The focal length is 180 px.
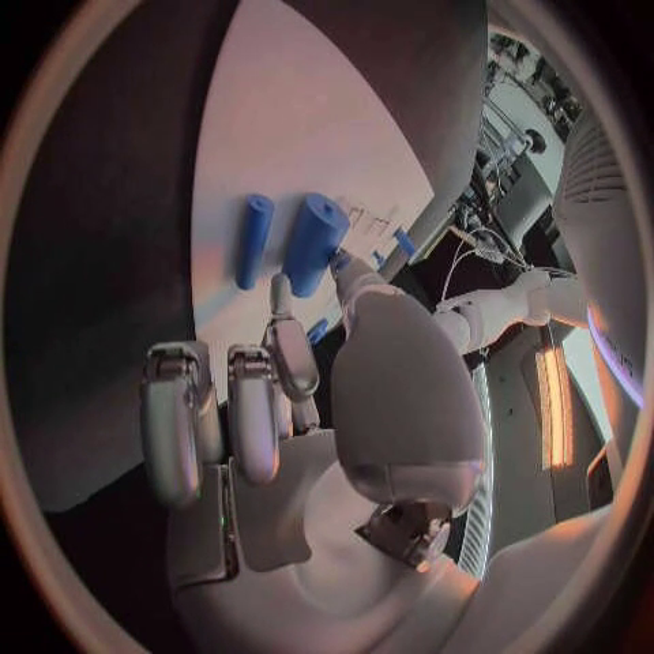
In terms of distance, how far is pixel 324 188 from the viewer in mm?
116

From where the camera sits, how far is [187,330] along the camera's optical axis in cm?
12.0

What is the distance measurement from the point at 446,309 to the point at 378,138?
1.163 ft

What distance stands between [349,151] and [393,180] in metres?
0.086

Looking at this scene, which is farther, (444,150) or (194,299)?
(444,150)

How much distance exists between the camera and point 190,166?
0.054m

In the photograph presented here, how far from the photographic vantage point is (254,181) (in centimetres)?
7.9

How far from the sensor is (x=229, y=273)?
0.113 metres

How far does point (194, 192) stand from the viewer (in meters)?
0.061

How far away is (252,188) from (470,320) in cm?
43.4

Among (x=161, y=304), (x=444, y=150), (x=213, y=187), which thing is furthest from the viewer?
(x=444, y=150)

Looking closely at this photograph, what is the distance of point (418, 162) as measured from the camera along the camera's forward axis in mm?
164

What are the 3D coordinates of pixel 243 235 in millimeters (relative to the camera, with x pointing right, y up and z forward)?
(-42, 39, 89)

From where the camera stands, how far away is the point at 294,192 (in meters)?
0.102

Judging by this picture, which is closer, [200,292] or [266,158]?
[266,158]

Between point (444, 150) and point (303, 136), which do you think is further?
point (444, 150)

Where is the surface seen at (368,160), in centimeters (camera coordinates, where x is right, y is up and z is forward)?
(3.6, 10.4, 11.9)

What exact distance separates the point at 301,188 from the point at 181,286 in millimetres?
90

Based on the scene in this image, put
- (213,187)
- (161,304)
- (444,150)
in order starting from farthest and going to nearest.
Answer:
(444,150)
(161,304)
(213,187)

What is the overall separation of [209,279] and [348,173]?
4.50 inches

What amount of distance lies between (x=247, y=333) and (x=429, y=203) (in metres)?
0.385

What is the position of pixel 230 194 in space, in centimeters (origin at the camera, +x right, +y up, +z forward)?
(-4.5, 5.2, 7.5)

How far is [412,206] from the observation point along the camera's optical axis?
0.247m
